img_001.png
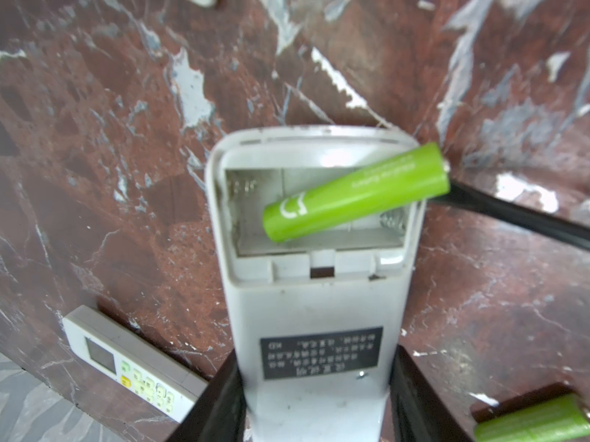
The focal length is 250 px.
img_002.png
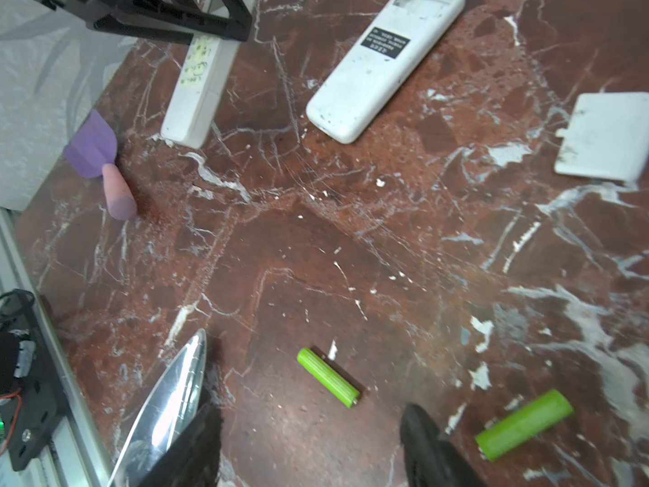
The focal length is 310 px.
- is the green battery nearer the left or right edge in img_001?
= right
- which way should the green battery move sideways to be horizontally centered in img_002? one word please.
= left
